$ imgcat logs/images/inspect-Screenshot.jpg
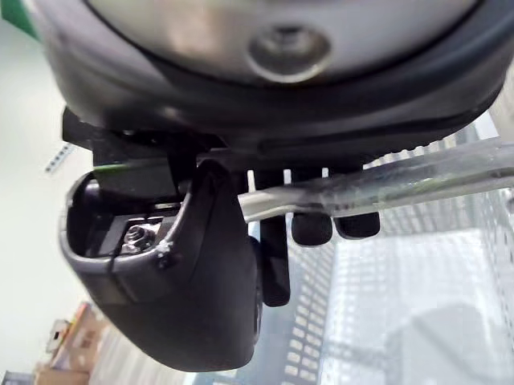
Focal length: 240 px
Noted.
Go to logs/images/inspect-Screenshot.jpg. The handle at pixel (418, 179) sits 8 centimeters from the camera.
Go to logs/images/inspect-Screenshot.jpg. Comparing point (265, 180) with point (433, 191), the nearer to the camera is point (433, 191).
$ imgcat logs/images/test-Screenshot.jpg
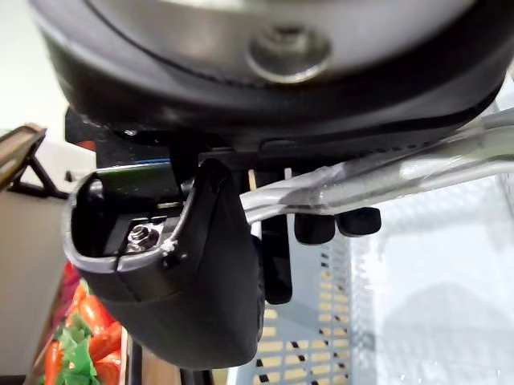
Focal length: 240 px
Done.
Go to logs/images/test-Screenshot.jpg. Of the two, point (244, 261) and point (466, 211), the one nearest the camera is point (244, 261).
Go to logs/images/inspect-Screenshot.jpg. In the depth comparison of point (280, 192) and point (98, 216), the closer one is point (98, 216).
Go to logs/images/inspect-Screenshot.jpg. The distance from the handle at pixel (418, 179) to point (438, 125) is 3 centimeters.
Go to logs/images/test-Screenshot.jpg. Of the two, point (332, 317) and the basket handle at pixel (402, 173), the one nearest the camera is the basket handle at pixel (402, 173).
